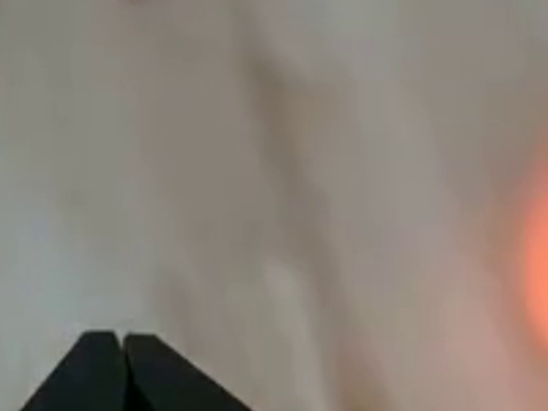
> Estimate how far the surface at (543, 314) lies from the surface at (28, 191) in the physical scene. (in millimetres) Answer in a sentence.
Taking depth into account, the surface at (28, 191) and the surface at (543, 314) are 133 millimetres apart.
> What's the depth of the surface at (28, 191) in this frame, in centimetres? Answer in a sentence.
The distance between the lens and the surface at (28, 191) is 22.9 centimetres.
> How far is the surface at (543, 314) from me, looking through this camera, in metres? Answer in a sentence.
In this image, the depth of the surface at (543, 314) is roughly 0.240 metres.
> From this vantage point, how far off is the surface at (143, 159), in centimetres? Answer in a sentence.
The surface at (143, 159) appears at a camera distance of 23.9 centimetres.
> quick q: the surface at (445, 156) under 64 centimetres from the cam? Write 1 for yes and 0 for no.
1
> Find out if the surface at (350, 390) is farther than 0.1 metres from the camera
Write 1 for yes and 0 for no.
1
